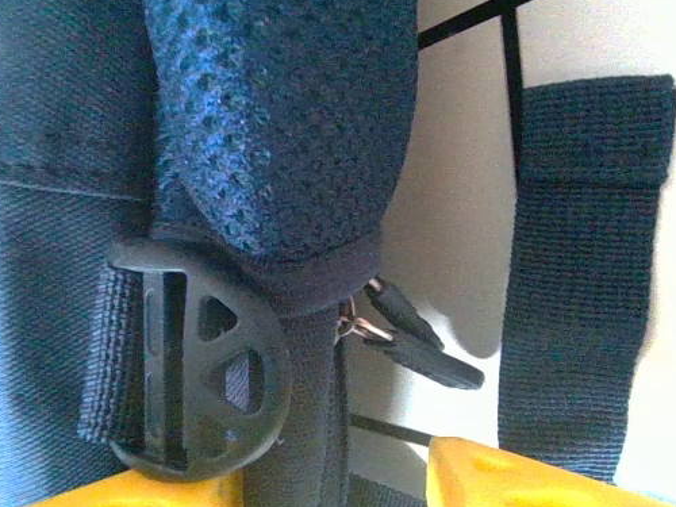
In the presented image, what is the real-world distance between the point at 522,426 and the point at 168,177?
90 mm

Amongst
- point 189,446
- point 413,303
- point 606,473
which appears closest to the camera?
point 189,446

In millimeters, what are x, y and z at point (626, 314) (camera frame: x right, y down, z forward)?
(53, 11, 99)

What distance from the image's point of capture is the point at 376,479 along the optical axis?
0.156m

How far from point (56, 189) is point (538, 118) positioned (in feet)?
0.295

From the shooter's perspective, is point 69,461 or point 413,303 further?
point 413,303

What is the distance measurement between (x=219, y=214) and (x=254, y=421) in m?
0.028

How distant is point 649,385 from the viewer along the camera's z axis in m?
0.098

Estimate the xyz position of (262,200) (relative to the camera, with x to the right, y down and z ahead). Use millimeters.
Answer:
(-10, -7, 71)

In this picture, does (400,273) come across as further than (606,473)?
Yes

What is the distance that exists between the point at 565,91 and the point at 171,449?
9.5 cm

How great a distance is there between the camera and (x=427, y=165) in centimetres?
13.2

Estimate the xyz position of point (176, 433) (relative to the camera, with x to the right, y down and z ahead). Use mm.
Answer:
(-23, 26, 74)

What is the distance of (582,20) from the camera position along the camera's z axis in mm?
102

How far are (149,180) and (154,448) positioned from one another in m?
0.042

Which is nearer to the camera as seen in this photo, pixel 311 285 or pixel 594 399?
pixel 311 285

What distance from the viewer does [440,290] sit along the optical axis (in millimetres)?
132

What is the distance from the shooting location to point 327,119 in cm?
7.3

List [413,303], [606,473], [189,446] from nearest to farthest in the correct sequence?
[189,446]
[606,473]
[413,303]

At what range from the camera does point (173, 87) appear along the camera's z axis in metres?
0.071

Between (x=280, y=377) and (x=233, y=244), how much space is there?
19 millimetres

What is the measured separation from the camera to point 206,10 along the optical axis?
6.5 cm

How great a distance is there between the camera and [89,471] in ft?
0.275
